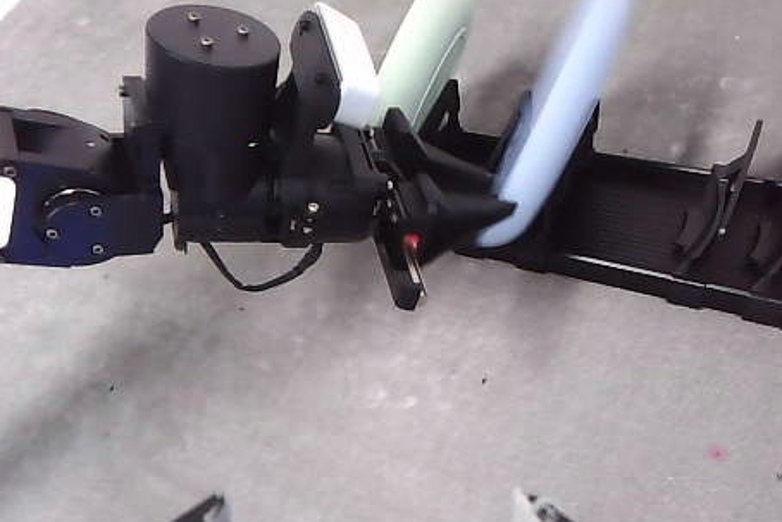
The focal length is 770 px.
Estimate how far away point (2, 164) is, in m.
0.356
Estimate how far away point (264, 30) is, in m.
0.374
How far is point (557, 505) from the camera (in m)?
0.496
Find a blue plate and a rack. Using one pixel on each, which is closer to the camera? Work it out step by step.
Blue plate: pixel (564, 99), depth: about 44.6 cm
Rack: pixel (682, 229), depth: about 57.1 cm
Comparison: 44.6 < 57.1
Closer: blue plate
